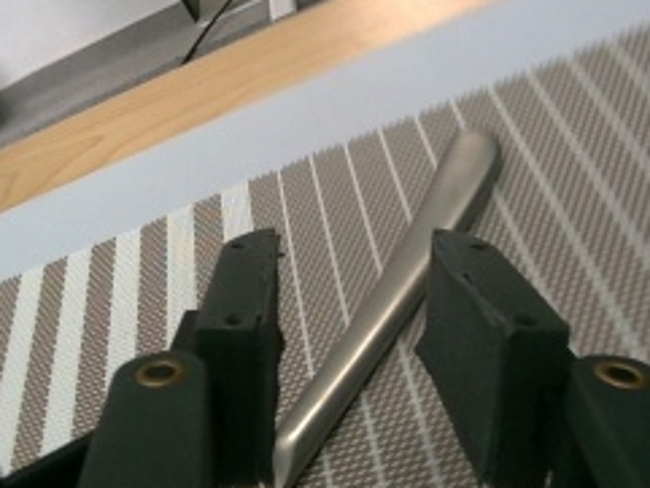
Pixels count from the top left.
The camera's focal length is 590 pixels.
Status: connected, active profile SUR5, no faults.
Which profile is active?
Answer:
The active profile is SUR5.
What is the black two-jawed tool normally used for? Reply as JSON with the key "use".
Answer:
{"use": "gripping and picking up objects"}
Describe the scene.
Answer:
A smooth silver metal handle lies diagonally on a woven, striped brown and white mat, with two black gripper jaws in the foreground. Behind the mat are a pale surface and a light wooden edge, with a grey floor area beyond.
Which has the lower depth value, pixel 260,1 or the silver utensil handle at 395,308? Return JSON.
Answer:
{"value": "silver utensil handle at 395,308"}
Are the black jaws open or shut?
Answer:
Open
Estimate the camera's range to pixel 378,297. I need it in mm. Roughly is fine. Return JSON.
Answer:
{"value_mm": 164}
